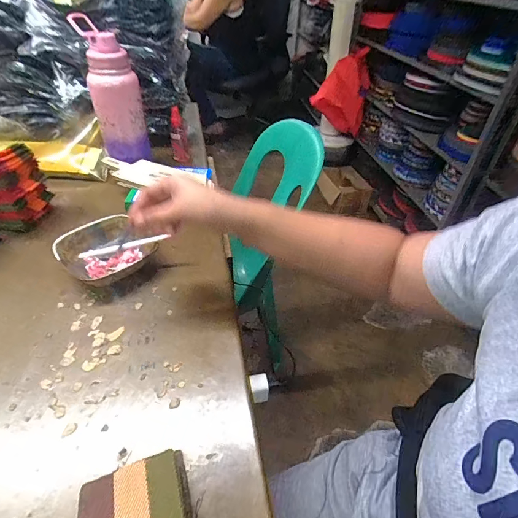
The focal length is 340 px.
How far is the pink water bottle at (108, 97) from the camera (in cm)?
66.7
